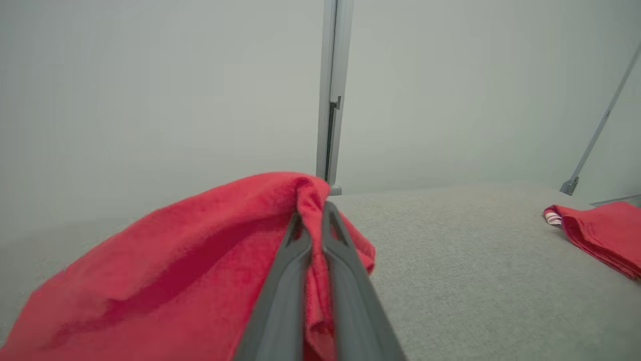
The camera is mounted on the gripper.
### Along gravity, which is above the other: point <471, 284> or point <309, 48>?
point <309, 48>

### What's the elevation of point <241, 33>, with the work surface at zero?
roughly 25 cm

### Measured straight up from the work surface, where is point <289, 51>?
roughly 23 cm

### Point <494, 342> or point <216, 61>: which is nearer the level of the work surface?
point <494, 342>

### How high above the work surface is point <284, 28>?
roughly 27 cm

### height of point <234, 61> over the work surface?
roughly 20 cm

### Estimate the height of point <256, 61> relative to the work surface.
roughly 20 cm

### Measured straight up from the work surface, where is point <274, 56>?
roughly 21 cm

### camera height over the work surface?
roughly 21 cm

